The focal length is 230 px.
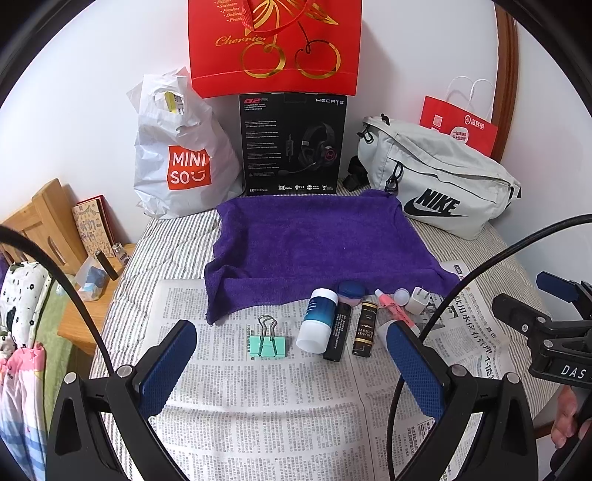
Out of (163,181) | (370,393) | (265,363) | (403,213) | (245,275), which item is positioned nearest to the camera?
(370,393)

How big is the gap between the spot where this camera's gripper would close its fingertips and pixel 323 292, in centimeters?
15.1

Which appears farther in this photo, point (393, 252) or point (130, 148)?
point (130, 148)

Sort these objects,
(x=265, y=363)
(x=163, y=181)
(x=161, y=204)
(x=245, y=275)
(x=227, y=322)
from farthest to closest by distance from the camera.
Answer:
(x=161, y=204) → (x=163, y=181) → (x=245, y=275) → (x=227, y=322) → (x=265, y=363)

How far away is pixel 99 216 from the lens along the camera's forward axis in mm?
514

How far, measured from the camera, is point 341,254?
0.364 m

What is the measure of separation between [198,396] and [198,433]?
0.149 ft

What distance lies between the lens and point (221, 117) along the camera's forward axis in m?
0.403

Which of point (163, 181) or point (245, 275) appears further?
point (163, 181)

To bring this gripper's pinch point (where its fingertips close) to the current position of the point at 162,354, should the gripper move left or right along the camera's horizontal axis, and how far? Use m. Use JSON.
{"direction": "left", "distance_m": 0.051}

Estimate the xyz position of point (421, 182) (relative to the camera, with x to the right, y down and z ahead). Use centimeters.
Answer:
(25.7, -15.1, 38.2)

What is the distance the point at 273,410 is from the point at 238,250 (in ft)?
0.773

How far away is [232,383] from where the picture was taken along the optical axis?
221 mm

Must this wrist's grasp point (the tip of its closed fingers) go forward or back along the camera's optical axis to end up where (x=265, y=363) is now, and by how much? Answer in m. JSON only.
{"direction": "forward", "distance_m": 0.112}

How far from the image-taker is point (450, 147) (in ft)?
1.179

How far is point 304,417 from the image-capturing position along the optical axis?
0.194m

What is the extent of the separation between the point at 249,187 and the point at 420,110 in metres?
0.497

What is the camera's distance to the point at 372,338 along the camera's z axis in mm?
258

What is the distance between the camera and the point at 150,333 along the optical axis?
0.845ft

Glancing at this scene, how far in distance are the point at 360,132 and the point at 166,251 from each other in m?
0.515

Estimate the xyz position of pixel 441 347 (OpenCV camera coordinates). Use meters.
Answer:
(0.203, 0.123, 0.243)

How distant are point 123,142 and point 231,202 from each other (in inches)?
15.73

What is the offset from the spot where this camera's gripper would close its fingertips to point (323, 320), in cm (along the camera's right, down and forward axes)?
(3.5, 3.6, 11.9)

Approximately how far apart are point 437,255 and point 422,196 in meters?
0.122

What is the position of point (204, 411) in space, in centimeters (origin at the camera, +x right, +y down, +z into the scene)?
(-9.6, 16.7, 19.1)

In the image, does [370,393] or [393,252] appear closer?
[370,393]

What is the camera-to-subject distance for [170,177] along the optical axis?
359mm
